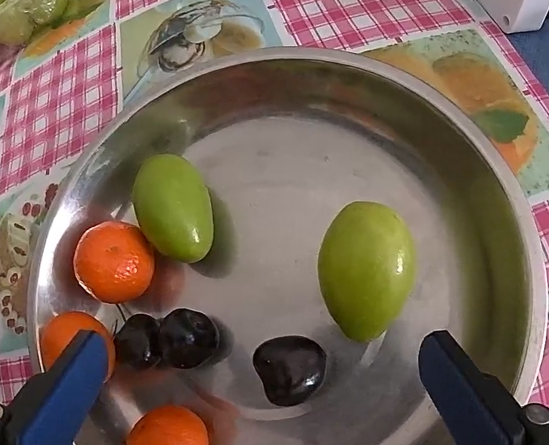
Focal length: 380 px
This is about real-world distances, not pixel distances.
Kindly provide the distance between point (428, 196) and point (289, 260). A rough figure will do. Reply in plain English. distance from point (428, 196) to point (289, 260) is roughly 73 millimetres
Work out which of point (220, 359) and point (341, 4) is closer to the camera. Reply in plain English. For point (220, 359) versus point (341, 4), closer to the camera is point (220, 359).
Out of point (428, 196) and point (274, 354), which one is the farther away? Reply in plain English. Measured from the camera, the farther of point (428, 196) and point (274, 354) is point (428, 196).
